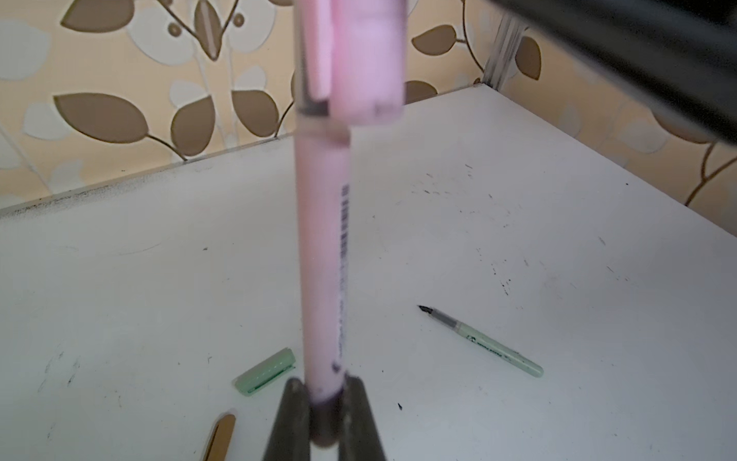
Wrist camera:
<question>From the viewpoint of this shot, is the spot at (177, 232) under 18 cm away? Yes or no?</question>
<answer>No.</answer>
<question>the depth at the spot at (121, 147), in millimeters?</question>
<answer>Roughly 476 mm from the viewpoint.</answer>
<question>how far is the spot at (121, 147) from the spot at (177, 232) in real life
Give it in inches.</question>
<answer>I get 7.2 in.</answer>
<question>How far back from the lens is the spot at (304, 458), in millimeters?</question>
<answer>Roughly 72 mm.</answer>
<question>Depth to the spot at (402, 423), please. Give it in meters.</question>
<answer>It's roughly 0.322 m from the lens.</answer>
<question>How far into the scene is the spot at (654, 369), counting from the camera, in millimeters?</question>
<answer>Looks like 387 mm.</answer>
